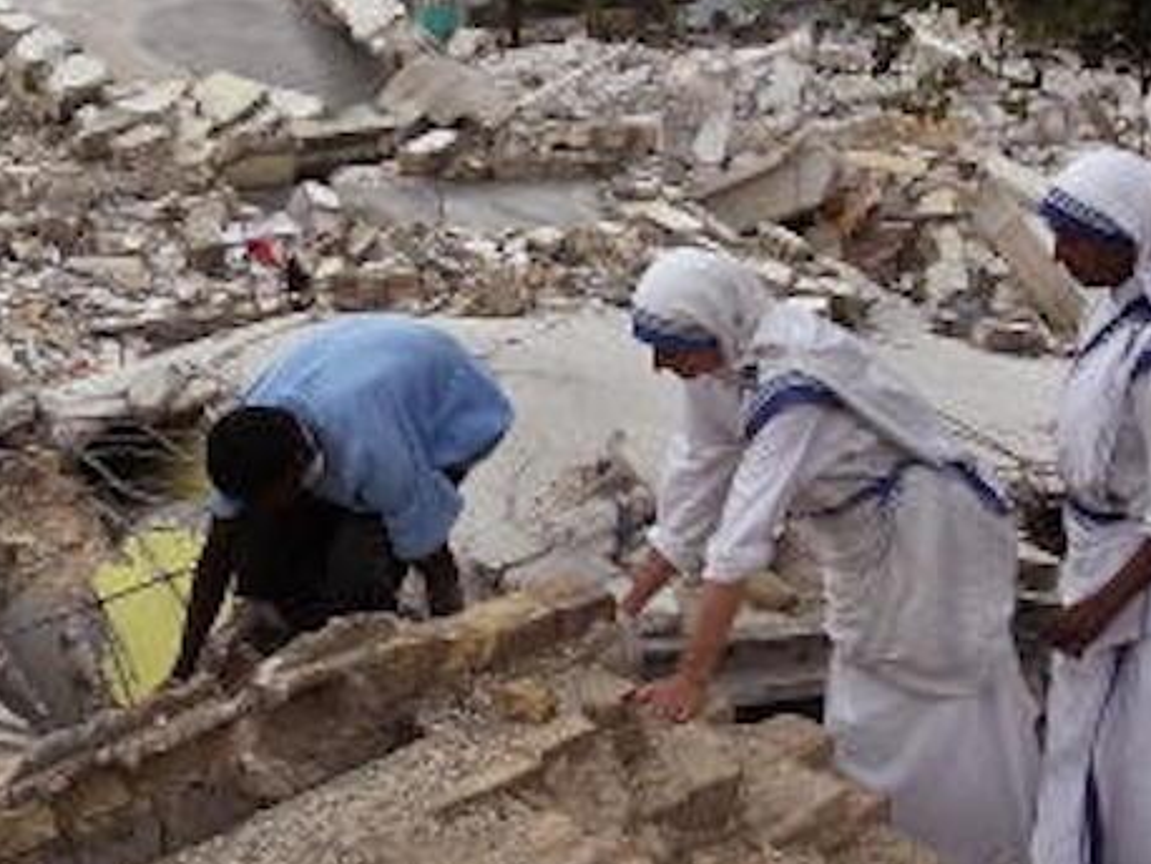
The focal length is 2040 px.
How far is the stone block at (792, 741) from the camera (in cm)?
358.8
